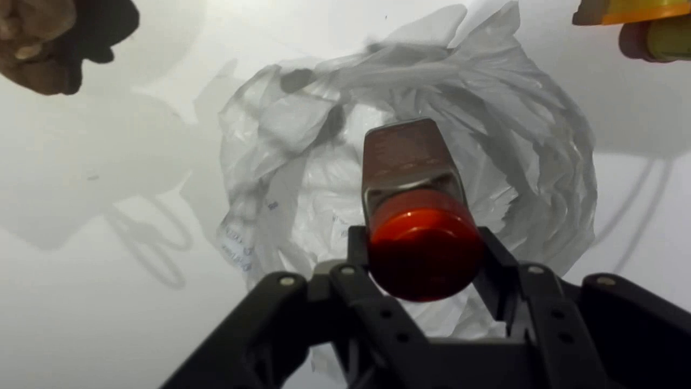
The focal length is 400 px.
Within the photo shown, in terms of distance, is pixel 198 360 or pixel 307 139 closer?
pixel 198 360

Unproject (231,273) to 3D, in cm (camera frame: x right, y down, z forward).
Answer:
(-12.0, 8.0, 41.4)

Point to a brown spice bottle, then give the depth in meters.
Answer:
(407, 148), 0.195 meters

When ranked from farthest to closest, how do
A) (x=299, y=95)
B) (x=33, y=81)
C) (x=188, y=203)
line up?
(x=188, y=203) > (x=33, y=81) > (x=299, y=95)

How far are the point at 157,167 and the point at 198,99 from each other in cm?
7.7

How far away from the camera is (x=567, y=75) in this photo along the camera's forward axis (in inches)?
13.17

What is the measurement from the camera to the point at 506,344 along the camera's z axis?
0.096 meters

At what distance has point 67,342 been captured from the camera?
43.8 centimetres

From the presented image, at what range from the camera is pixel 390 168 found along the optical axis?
0.184 m

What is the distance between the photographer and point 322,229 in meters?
0.377

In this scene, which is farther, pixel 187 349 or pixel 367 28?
pixel 187 349

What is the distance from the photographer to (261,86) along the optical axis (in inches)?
10.03

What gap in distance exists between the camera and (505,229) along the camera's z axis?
387 mm

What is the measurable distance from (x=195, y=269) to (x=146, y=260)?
1.91 inches

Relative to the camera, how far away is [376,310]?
98 mm

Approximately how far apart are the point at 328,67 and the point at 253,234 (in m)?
0.149

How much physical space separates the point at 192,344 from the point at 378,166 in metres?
0.374

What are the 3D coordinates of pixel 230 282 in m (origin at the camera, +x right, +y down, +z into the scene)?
(-0.122, 0.091, 0.419)
